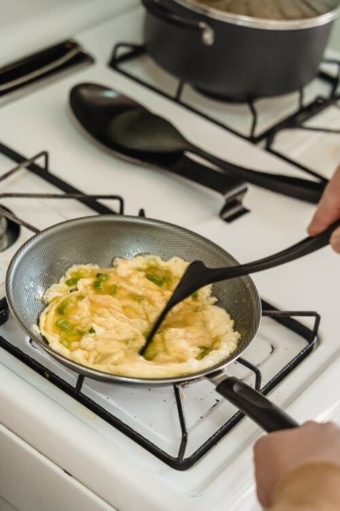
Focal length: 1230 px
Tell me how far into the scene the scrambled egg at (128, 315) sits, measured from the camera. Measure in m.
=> 1.24 m.
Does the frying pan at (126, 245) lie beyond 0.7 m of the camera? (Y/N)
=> Y.
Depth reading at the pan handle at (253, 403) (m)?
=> 1.09 m.
